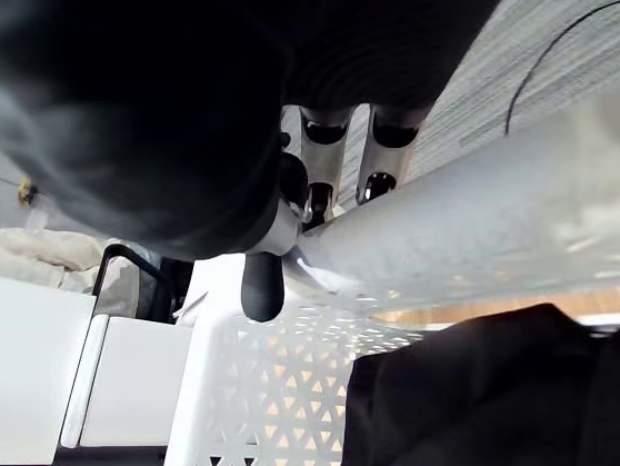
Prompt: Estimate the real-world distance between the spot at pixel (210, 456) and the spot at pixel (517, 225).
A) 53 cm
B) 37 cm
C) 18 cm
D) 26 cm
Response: C)

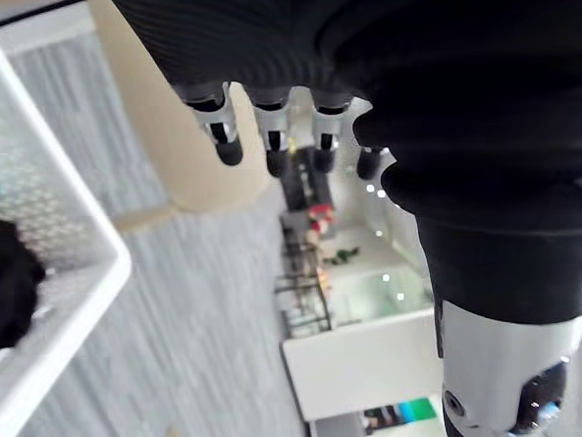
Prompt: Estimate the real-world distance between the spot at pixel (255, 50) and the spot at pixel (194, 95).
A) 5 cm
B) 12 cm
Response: A)

